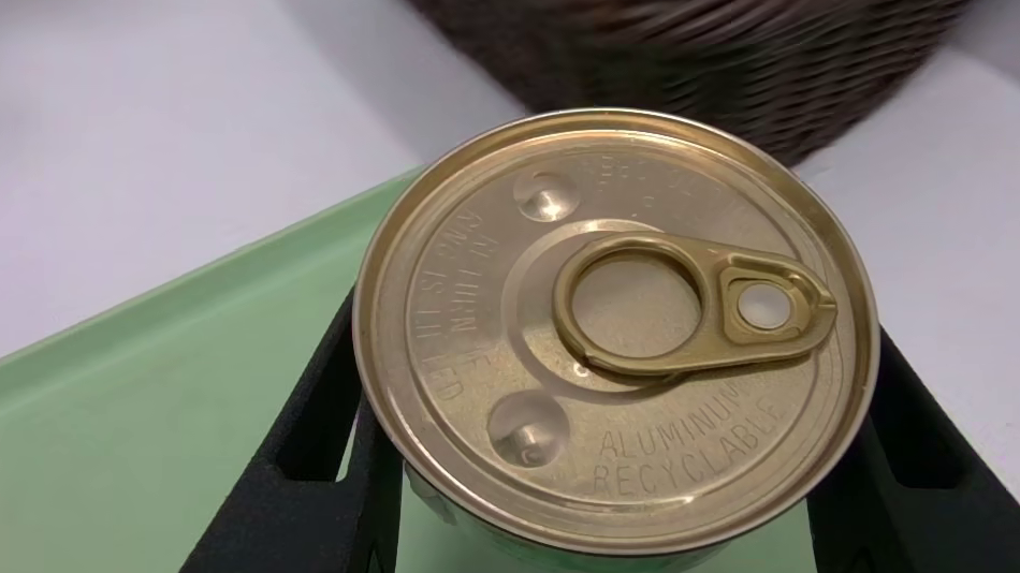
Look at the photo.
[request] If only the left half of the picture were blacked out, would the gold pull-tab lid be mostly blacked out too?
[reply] No
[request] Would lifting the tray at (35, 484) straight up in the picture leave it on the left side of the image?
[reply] Yes
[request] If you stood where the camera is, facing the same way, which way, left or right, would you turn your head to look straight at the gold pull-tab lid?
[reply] Right
